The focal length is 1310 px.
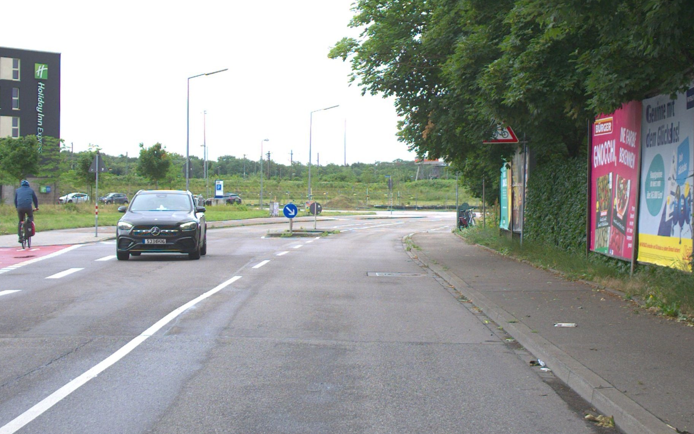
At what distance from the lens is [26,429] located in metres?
8.13

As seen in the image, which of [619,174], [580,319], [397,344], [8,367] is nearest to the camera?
[8,367]

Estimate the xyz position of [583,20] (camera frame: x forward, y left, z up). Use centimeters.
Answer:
(1400, -254, 209)

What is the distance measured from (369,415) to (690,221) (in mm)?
9902

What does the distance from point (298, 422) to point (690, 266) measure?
7801 millimetres

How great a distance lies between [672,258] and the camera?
61.1 ft

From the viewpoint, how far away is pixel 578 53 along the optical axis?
17054 mm

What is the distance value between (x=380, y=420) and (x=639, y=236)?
42.8 feet

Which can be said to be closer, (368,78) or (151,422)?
(151,422)

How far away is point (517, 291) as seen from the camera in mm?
19357

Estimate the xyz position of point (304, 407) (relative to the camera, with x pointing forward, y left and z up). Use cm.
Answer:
(926, 30, -134)

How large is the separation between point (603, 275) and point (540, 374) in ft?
33.3

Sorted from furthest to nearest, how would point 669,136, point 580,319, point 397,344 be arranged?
1. point 669,136
2. point 580,319
3. point 397,344

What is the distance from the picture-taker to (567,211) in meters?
28.0

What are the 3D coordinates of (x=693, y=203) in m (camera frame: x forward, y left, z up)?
(17.64, -4.67, 0.18)

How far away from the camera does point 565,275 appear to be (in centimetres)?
2282

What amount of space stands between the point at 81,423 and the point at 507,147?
2388cm

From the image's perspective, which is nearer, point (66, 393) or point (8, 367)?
point (66, 393)

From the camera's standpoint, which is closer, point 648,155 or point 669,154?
point 669,154

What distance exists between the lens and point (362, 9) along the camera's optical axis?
2913cm

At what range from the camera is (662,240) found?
19.4m

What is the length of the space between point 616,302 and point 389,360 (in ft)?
20.7

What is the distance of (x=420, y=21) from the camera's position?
28421 millimetres
